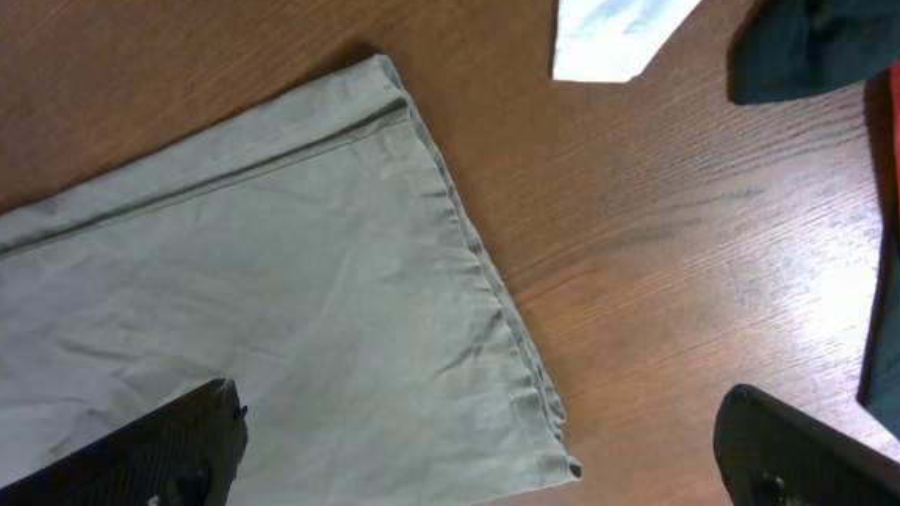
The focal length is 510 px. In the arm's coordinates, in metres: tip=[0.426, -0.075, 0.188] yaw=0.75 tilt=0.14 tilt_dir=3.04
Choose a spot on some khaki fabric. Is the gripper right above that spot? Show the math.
Khaki fabric: at (266, 260)
Spot straight below the gripper: (514, 172)
Error right in the image ≈ -0.154 m
Error up in the image ≈ -0.061 m
Image right, in the arm's axes = (cos(yaw), sin(yaw)) = (cos(0.75), sin(0.75)) = (0.732, 0.682)
Image up, in the arm's axes = (-sin(yaw), cos(yaw)) = (-0.682, 0.732)
Move = error right * image right + error up * image up = -0.154 * (0.732, 0.682) + (-0.061) * (-0.682, 0.732) = (-0.071, -0.150) m
New position = tip + move = (0.426, -0.075) + (-0.071, -0.150) = (0.355, -0.225) m
Distance to move = sqrt((-0.071)^2 + (-0.150)^2) = 0.166 m
Lined up (within 0.02 m)? 0.166 >= 0.02, so no
